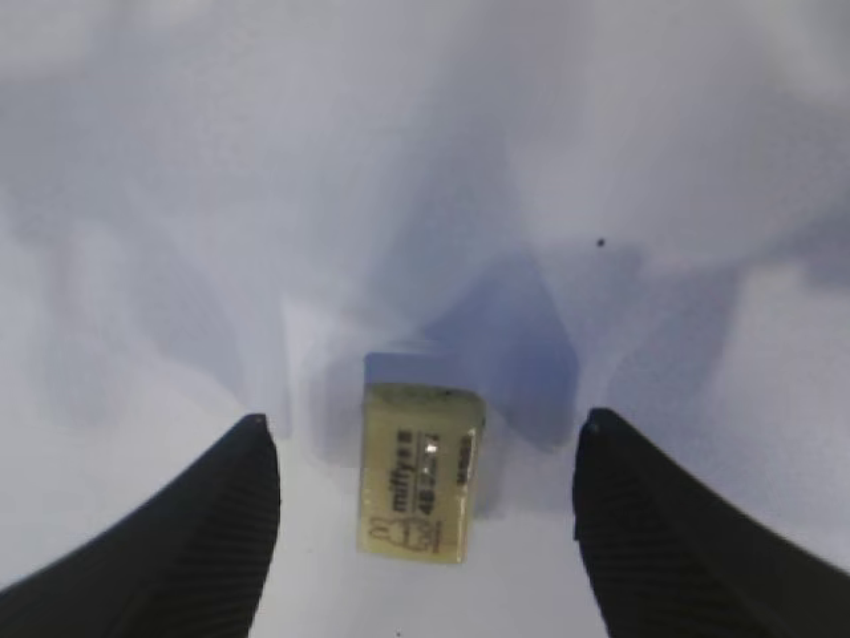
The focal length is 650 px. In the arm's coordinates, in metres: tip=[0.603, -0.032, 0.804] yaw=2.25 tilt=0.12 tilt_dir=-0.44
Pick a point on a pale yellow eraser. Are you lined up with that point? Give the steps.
Pale yellow eraser: at (419, 468)
Going straight down, the gripper lands at: (421, 429)
Gap right in the picture ≈ 0.000 m
Gap up in the picture ≈ -0.004 m
Picture right, in the arm's axes = (cos(yaw), sin(yaw)) = (cos(2.25), sin(2.25)) = (-0.628, 0.778)
Picture up, in the arm's axes = (-sin(yaw), cos(yaw)) = (-0.778, -0.628)
Move = gap right × picture right + gap up × picture up = 0.000 × (-0.628, 0.778) + (-0.004) × (-0.778, -0.628) = (0.003, 0.003) m
Target = tip + move = (0.603, -0.032) + (0.003, 0.003) = (0.606, -0.029) m
Distance to move = √(0.003² + 0.003²) = 0.004 m
Lined up (within 0.02 m)? 0.004 < 0.02, so yes
